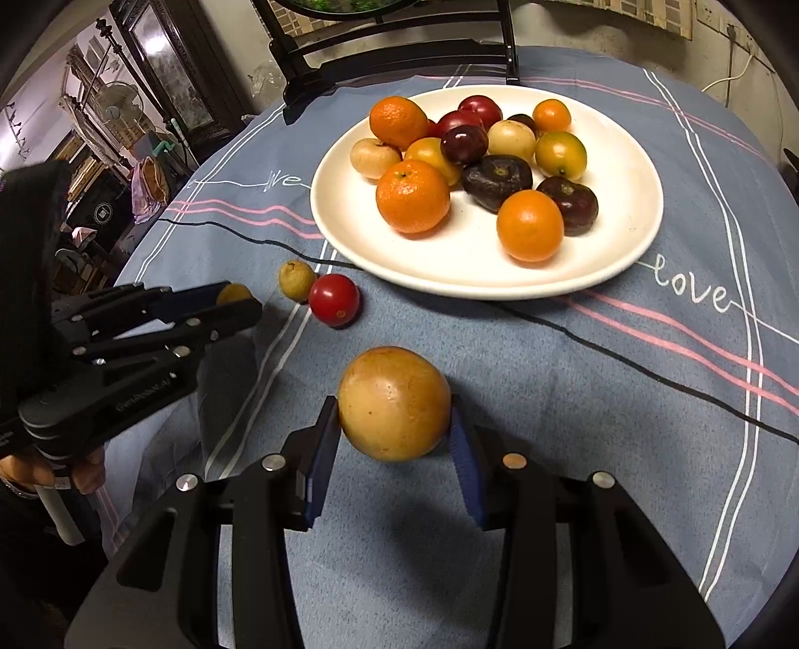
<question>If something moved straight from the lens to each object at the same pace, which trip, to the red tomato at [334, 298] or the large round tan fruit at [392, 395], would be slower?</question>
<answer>The red tomato</answer>
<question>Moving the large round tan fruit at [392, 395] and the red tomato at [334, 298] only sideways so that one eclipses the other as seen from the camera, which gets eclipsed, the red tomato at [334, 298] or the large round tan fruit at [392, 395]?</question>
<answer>The red tomato</answer>
